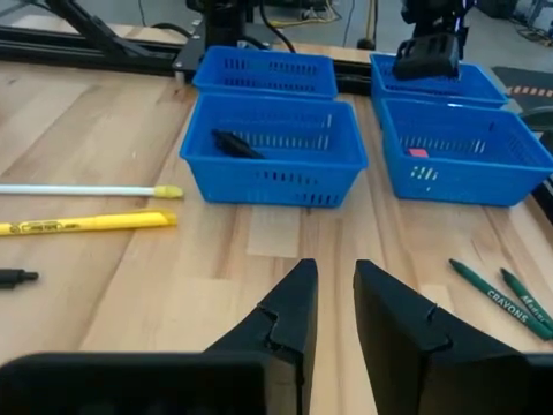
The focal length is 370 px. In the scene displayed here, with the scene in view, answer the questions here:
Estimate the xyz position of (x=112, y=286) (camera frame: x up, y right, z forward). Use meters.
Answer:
(-0.056, -0.117, 0.275)

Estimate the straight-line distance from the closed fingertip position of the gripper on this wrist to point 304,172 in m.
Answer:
0.207

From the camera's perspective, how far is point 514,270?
30.3 centimetres

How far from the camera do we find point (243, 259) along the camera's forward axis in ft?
0.977

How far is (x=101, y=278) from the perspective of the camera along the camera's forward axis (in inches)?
11.00

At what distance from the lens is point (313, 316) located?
0.075m

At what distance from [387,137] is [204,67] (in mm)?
218

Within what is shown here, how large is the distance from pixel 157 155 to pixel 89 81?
19.9 cm

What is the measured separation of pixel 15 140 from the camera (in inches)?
15.72

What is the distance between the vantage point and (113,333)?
0.814 ft

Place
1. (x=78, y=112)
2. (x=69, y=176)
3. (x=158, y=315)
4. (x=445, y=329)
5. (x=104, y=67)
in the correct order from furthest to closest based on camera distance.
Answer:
1. (x=104, y=67)
2. (x=78, y=112)
3. (x=69, y=176)
4. (x=158, y=315)
5. (x=445, y=329)

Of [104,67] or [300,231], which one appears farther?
[104,67]

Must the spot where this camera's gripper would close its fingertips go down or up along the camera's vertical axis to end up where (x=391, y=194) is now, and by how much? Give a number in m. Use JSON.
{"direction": "up", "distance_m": 0.033}

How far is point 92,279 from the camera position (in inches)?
10.96

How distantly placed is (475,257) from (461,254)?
0.47 inches

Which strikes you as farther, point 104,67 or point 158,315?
point 104,67

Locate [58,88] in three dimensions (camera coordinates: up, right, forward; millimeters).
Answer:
(149, -272, 488)

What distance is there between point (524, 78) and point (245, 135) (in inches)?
131.47

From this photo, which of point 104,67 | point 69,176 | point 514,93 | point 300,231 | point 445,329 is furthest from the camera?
point 514,93

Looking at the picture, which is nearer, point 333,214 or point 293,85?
point 333,214

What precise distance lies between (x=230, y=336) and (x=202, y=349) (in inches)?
7.70

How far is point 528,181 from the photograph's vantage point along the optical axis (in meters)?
0.327

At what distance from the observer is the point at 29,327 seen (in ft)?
0.817

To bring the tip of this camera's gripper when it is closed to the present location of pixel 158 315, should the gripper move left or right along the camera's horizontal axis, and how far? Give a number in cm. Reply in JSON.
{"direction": "left", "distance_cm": 9.8}

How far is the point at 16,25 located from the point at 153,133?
38.0cm

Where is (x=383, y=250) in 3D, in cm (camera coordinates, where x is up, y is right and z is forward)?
(-3.7, 9.1, 31.2)

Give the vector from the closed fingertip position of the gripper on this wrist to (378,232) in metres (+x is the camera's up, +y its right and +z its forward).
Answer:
(-0.003, 0.073, 0.220)
